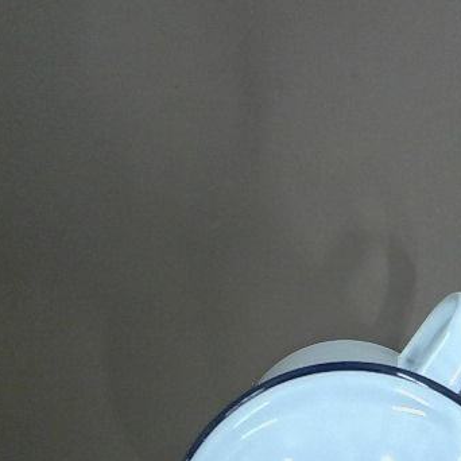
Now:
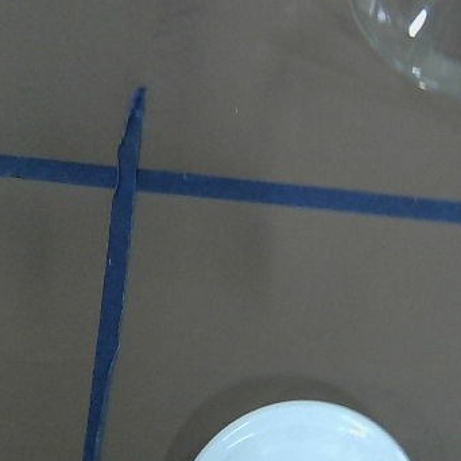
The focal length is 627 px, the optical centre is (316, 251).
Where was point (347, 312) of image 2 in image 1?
[135, 25]
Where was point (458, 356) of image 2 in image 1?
[247, 61]
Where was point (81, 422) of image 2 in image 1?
out of view
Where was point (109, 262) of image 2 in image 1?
out of view
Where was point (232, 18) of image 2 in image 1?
out of view
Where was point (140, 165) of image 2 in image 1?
out of view
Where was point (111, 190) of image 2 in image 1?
out of view
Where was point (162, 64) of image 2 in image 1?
out of view
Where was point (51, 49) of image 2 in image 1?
out of view
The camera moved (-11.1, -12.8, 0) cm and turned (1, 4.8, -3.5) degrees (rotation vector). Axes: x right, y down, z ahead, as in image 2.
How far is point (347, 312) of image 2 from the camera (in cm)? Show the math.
In image 1: (135, 25)
Lens distortion: small
Corrected for the turn = (135, 25) rotated by (-1, -4.8, 3.5) degrees = (92, 19)
Disparity in y = 19 - 312 = -293 px
Pixels from centre = 19 - 251 = -232 px
Depth = (focal length * move down - pixels from centre * move ahead) / disparity = (627 * (-12.8) - (-232) * 0) / (-293) = (-8025.6 - 0) / (-293) = -8025.6 / (-293) = 27.4 cm
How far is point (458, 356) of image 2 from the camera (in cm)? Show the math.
In image 1: (247, 61)
Lens distortion: small
Corrected for the turn = (247, 61) rotated by (-1, -4.8, 3.5) degrees = (205, 65)
Disparity in y = 65 - 356 = -291 px
Pixels from centre = 65 - 251 = -186 px
Depth = (focal length * move down - pixels from centre * move ahead) / disparity = (627 * (-12.8) - (-186) * 0) / (-291) = (-8025.6 - 0) / (-291) = -8025.6 / (-291) = 27.6 cm
